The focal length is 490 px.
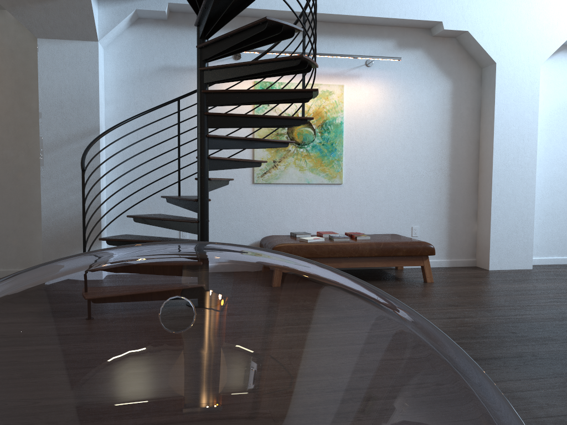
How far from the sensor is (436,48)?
613cm

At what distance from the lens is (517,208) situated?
20.1 ft

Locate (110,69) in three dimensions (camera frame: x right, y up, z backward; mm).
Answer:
(-1933, 1599, -5485)

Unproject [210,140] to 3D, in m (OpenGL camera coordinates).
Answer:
(-0.64, 0.62, -4.28)

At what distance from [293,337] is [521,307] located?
4.36m

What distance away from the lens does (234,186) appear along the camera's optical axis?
581 centimetres

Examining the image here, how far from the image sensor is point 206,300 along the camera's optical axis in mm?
551

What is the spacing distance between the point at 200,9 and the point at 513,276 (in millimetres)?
4464

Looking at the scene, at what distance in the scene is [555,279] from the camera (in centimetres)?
558

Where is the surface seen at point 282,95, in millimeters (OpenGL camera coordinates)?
(-7, 989, -4146)

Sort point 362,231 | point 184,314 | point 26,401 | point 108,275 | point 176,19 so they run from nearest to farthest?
point 26,401, point 108,275, point 184,314, point 176,19, point 362,231

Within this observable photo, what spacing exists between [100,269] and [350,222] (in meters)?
5.65

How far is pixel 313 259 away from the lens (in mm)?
5139

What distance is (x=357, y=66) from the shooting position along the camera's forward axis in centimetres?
597

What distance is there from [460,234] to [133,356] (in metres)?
6.33

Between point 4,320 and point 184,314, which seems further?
point 184,314

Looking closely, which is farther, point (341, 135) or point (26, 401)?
point (341, 135)

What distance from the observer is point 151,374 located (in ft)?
1.72

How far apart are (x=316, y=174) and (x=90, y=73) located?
2752mm

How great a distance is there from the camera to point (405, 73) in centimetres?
608

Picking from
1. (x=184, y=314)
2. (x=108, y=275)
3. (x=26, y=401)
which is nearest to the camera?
(x=26, y=401)

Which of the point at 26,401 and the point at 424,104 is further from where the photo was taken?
the point at 424,104

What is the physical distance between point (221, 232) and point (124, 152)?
1431 mm
